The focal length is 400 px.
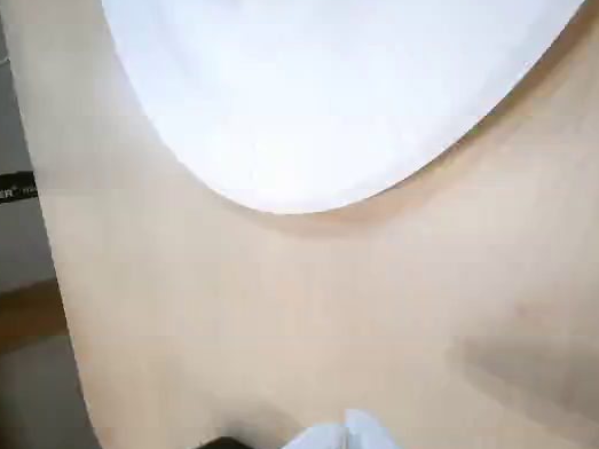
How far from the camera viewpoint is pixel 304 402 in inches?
6.19

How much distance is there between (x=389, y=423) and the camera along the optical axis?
131 mm

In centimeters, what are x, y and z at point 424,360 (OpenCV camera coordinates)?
(3.5, 3.9, 11.7)

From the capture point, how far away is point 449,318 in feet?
0.362

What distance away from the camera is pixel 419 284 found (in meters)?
0.113

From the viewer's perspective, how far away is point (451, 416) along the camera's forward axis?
0.385 feet

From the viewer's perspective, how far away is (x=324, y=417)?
152mm

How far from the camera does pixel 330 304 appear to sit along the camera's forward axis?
0.439 feet

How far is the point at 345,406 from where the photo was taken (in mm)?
143

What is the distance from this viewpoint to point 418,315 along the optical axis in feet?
0.378
